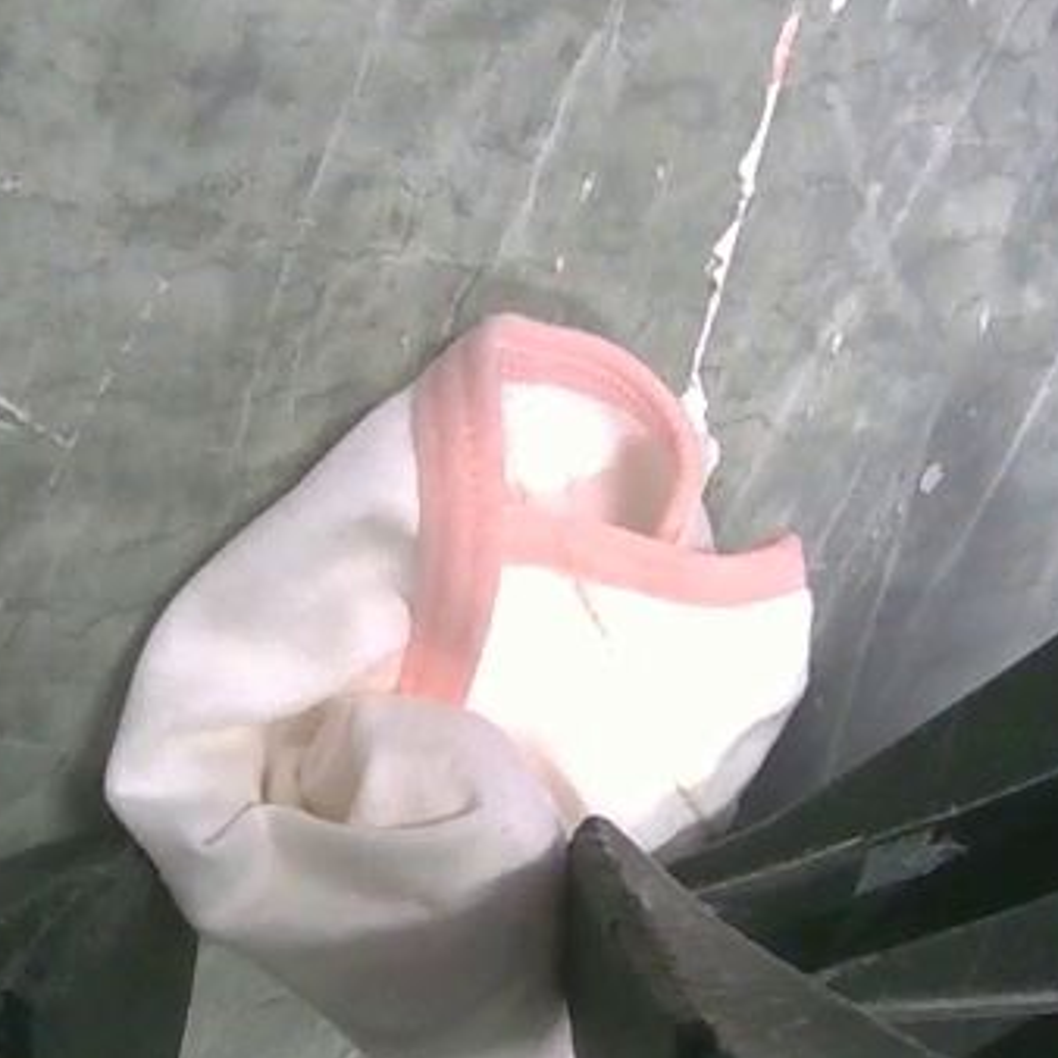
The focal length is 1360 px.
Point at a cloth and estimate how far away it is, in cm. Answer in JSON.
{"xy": [467, 658], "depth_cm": 14.7}
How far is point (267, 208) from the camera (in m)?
0.130
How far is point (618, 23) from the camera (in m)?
0.153
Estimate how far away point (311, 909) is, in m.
0.138
